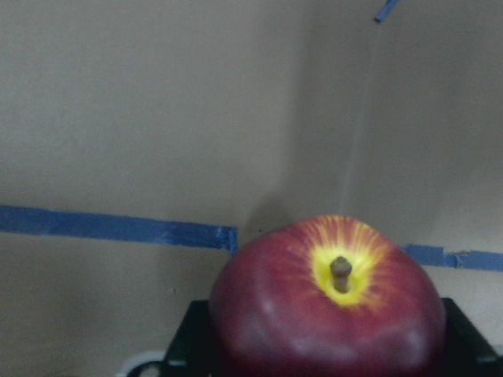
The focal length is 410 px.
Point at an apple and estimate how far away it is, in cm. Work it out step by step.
Position in the image: (319, 297)
Edge pixels: (210, 296), (438, 296)
Size in the image = 438 − 210 = 228 px
Actual size ≈ 7.6 cm
Depth = focal length × actual size / size in the image = 410 × 7.6 / 228 = 13.7 cm
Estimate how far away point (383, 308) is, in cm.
12.5
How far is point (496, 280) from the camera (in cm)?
21.3
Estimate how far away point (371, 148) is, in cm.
18.1
